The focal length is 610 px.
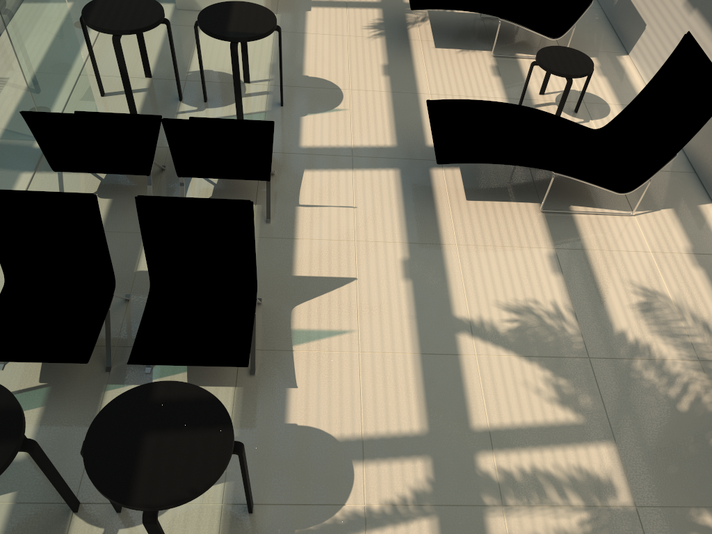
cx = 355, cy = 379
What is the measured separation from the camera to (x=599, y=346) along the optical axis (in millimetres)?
4388

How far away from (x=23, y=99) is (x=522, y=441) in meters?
4.67

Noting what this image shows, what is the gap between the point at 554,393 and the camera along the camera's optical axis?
13.5 feet

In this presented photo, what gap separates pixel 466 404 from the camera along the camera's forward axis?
4.01 meters

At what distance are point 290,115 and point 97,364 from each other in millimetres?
3249

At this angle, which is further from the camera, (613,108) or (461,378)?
(613,108)

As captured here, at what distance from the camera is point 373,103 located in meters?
6.06

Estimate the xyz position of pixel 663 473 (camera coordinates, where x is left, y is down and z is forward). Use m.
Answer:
(-1.93, 0.59, 3.81)

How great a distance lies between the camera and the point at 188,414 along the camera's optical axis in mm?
2919

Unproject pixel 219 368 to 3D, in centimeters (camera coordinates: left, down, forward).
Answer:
(91, -7, 404)

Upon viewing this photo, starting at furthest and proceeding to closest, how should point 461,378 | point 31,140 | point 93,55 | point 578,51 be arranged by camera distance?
point 578,51
point 93,55
point 31,140
point 461,378

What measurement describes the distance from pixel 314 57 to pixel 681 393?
5.02 meters

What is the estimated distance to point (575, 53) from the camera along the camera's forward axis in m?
5.89

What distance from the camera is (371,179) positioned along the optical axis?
5.34m

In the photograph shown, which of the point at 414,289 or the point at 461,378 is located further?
the point at 414,289

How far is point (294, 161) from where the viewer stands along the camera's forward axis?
5.41m

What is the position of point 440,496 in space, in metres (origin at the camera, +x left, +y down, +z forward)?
(-0.50, 0.69, 3.61)

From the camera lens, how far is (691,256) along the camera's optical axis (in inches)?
198

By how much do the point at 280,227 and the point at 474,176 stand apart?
6.17ft

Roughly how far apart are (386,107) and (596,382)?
11.7 feet

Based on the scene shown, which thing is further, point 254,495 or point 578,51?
point 578,51

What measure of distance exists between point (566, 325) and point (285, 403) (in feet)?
7.10

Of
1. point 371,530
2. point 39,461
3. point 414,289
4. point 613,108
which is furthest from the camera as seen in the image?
point 613,108
